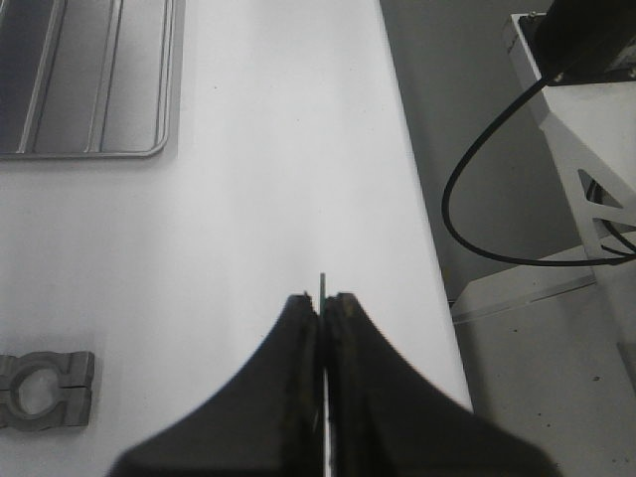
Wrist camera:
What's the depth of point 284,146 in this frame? 36.3 cm
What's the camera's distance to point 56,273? 30.2 cm
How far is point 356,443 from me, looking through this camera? 7.6 cm
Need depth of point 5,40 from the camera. 37.9 cm
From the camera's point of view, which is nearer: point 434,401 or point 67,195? Point 434,401
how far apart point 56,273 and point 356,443 28.1 cm
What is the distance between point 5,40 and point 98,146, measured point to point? 12.9 cm
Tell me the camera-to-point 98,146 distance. 34.3 cm
